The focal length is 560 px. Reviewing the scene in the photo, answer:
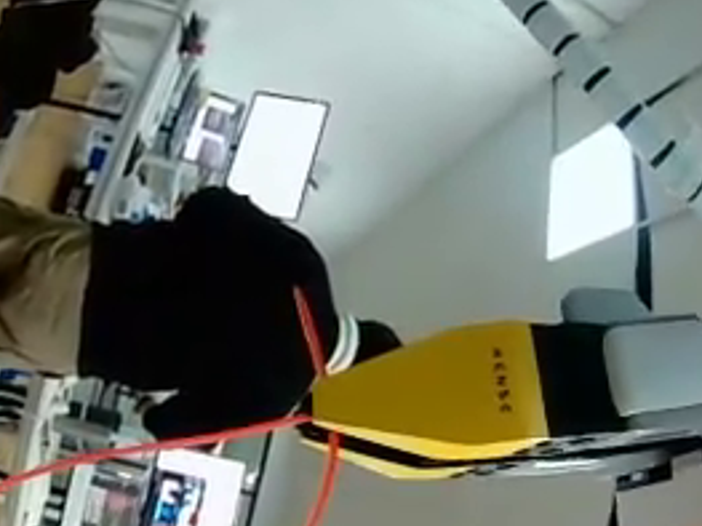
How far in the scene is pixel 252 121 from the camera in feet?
8.334

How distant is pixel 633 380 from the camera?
0.112 m

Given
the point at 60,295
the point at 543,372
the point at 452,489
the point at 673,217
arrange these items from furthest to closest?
1. the point at 452,489
2. the point at 673,217
3. the point at 60,295
4. the point at 543,372

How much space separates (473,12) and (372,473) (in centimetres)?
302.5

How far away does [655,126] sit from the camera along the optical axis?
0.344ft

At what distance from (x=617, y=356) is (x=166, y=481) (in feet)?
7.084

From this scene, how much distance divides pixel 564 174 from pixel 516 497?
1.602 m

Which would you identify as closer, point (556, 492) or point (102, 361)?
point (102, 361)

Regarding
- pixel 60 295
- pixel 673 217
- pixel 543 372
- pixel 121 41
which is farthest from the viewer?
pixel 121 41

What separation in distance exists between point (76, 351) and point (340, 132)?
3.237 metres

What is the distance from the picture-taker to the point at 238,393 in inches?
43.88

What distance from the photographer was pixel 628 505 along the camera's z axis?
0.569 ft

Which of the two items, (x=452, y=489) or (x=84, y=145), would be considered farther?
(x=84, y=145)

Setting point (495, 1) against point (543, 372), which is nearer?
point (543, 372)

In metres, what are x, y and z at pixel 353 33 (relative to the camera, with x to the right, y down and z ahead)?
(0.044, -1.335, 3.080)

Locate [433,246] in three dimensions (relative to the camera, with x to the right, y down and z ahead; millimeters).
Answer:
(604, -125, 4094)

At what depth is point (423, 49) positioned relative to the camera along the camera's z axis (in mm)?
3120

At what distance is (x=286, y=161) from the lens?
248.9cm

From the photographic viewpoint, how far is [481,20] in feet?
9.165

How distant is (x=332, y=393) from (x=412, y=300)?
13.343 ft

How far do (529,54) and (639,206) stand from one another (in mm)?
1261

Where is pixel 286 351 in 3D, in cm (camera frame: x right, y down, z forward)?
(-13.2, 18.1, 114.9)

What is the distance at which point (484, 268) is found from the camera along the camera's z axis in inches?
129.31
